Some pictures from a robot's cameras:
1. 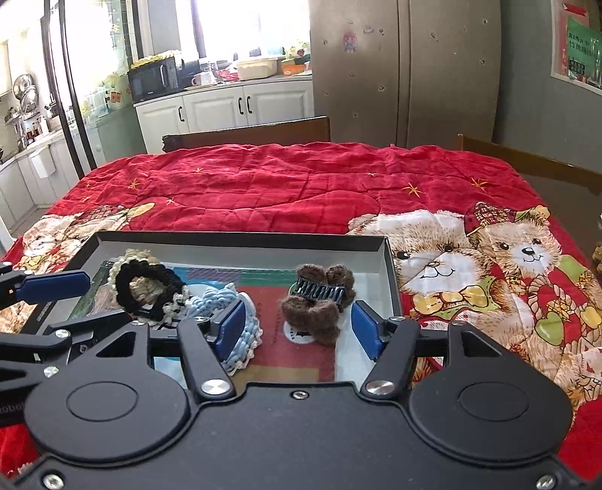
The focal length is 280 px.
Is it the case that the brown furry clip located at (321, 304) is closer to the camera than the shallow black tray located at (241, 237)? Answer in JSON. {"estimate": true}
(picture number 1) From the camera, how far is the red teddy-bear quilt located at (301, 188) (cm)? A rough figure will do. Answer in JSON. {"estimate_cm": 37}
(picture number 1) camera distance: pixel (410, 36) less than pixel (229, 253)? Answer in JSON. {"estimate": false}
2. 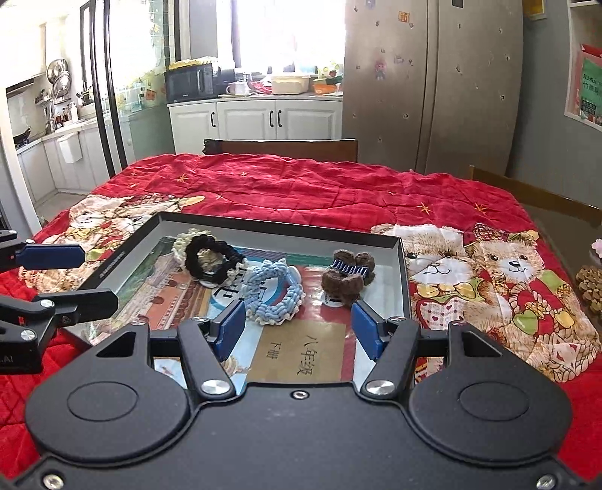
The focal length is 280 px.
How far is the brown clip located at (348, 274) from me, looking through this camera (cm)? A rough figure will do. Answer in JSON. {"estimate_cm": 26}
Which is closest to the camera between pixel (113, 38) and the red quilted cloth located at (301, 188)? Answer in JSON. {"estimate": "red quilted cloth located at (301, 188)"}
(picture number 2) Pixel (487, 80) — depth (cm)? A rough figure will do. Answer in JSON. {"estimate_cm": 95}
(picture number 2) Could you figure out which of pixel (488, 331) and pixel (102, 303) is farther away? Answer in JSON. {"estimate": "pixel (488, 331)"}
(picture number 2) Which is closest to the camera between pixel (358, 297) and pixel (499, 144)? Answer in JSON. {"estimate": "pixel (358, 297)"}
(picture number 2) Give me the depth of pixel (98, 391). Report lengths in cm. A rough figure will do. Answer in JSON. {"estimate_cm": 4}
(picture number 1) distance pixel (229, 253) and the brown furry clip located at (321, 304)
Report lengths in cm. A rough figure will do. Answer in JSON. {"estimate_cm": 11}
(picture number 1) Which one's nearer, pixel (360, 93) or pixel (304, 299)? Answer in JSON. {"estimate": "pixel (304, 299)"}
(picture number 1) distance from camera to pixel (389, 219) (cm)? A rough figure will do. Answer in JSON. {"estimate_cm": 31}
